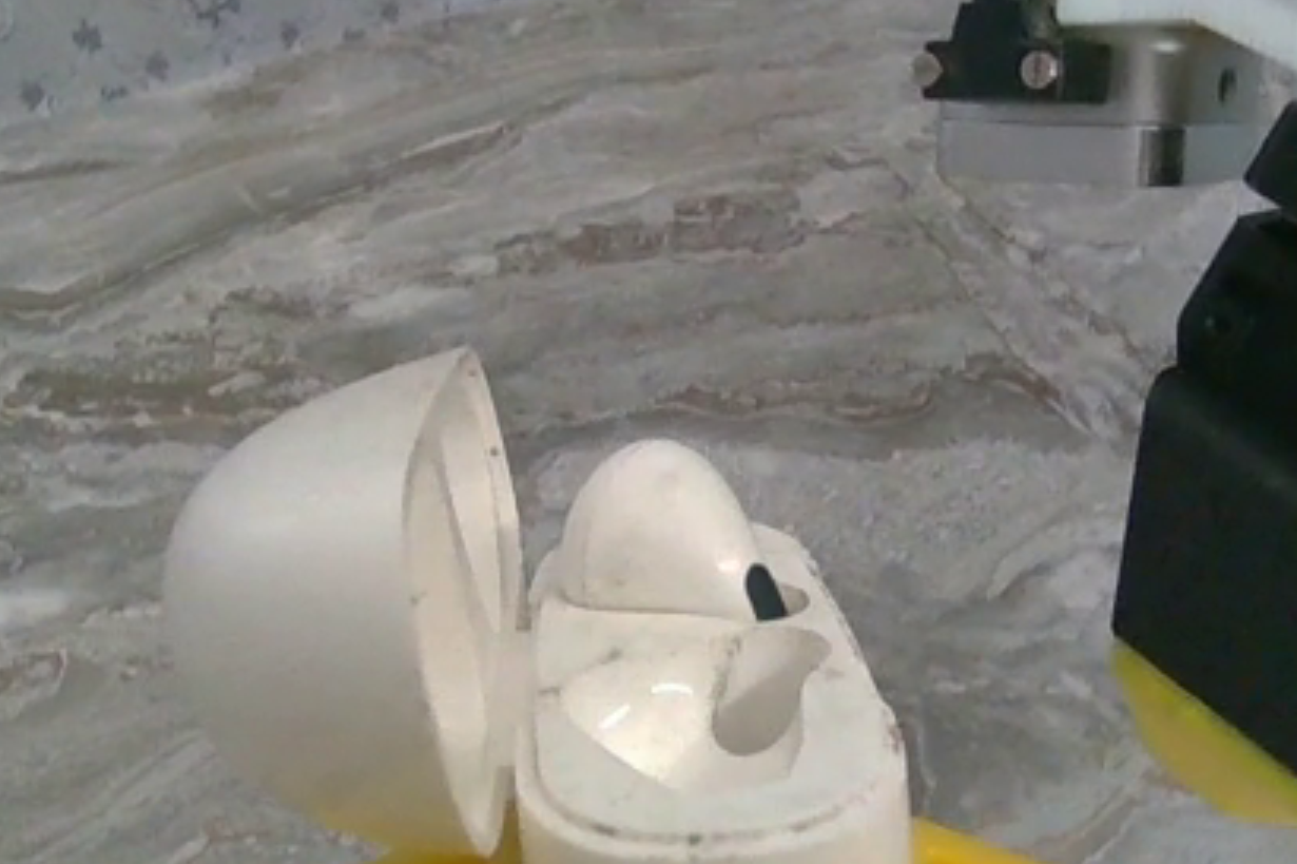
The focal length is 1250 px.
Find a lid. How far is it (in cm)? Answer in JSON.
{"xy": [346, 574], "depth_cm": 5.9}
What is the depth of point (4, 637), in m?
0.293
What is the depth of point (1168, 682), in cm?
16.4
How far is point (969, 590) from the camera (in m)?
0.323
